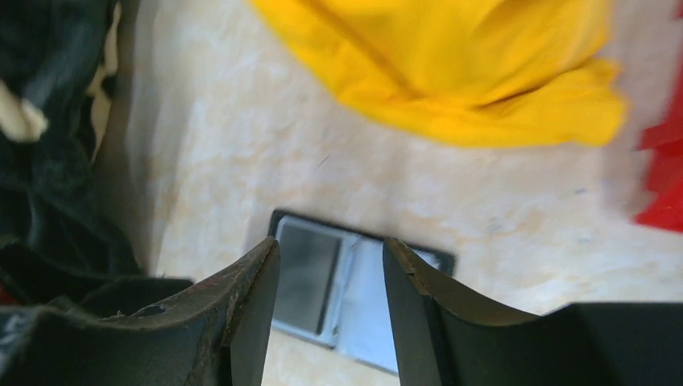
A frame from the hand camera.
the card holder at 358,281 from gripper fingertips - 141 millimetres
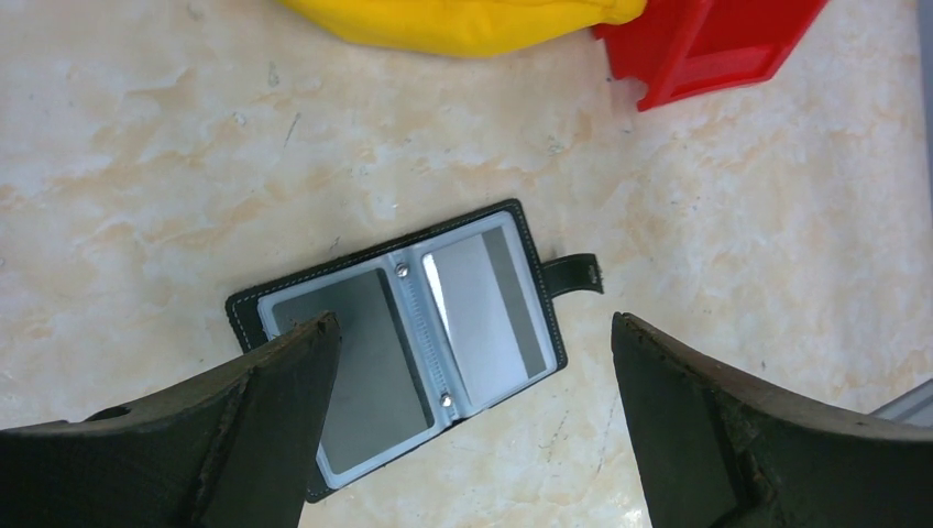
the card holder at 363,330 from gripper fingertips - 92 millimetres
